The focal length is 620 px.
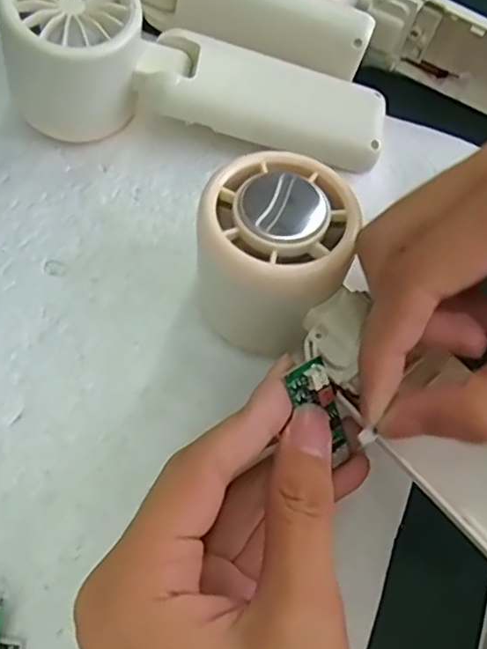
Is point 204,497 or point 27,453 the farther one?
point 27,453

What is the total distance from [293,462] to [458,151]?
7.38 inches

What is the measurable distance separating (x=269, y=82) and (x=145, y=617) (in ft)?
0.706

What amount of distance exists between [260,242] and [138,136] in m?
0.116

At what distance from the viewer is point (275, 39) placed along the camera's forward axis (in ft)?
0.938

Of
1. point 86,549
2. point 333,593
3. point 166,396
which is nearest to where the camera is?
point 333,593

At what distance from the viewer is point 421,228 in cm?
18.9

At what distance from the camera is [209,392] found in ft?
0.794

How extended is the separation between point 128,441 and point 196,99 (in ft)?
0.471

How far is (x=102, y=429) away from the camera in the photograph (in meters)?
0.235

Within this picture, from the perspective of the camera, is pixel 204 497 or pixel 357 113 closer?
pixel 204 497

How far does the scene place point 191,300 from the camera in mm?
255

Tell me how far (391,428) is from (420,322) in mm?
36

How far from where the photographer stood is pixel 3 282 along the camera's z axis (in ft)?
0.837

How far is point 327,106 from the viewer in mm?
280

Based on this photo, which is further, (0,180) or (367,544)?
(0,180)

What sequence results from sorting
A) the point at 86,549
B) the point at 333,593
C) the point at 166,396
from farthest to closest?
the point at 166,396 → the point at 86,549 → the point at 333,593

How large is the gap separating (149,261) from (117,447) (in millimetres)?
78

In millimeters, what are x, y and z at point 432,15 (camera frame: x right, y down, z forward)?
(88, -143, 288)

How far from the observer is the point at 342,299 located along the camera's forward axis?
22.1 cm

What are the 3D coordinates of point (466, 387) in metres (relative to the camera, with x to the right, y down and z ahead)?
(0.065, 0.019, 0.182)

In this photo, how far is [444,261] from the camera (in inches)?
6.87

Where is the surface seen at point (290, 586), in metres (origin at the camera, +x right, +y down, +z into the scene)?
(0.012, 0.068, 0.163)
